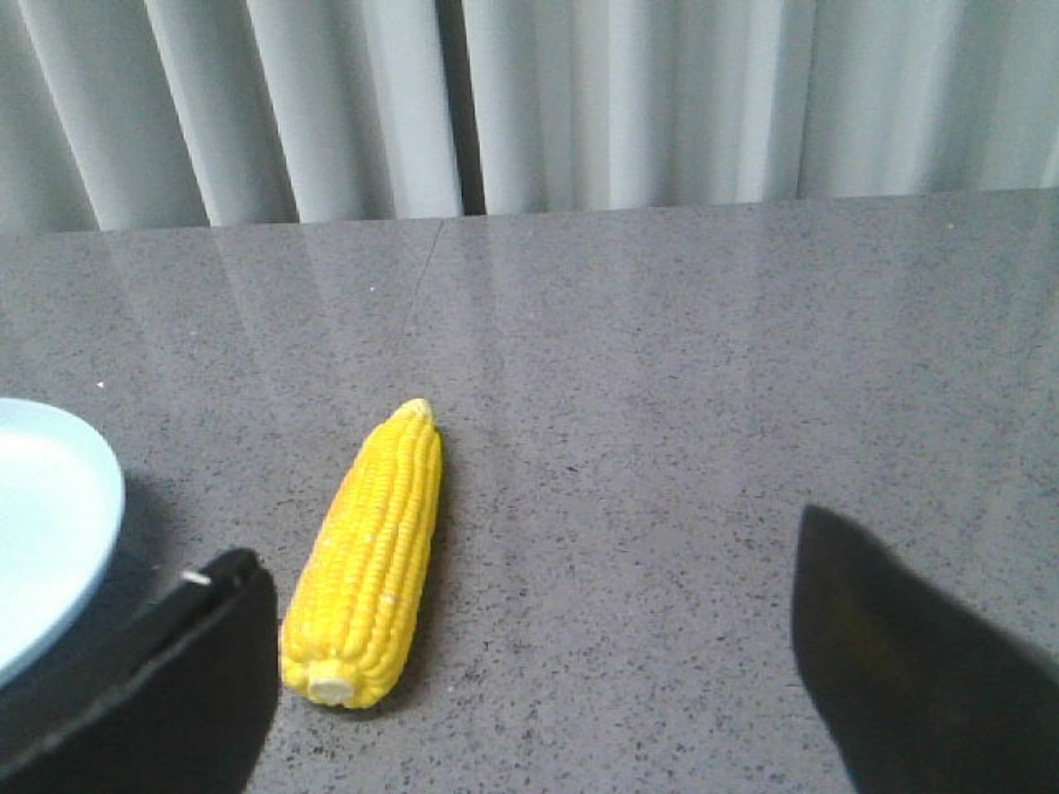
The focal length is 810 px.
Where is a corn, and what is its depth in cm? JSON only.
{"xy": [348, 629], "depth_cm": 30.6}
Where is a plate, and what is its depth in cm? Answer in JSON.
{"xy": [60, 472], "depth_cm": 45.1}
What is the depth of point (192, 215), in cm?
79.5
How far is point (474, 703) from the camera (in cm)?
32.4
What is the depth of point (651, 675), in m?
0.329
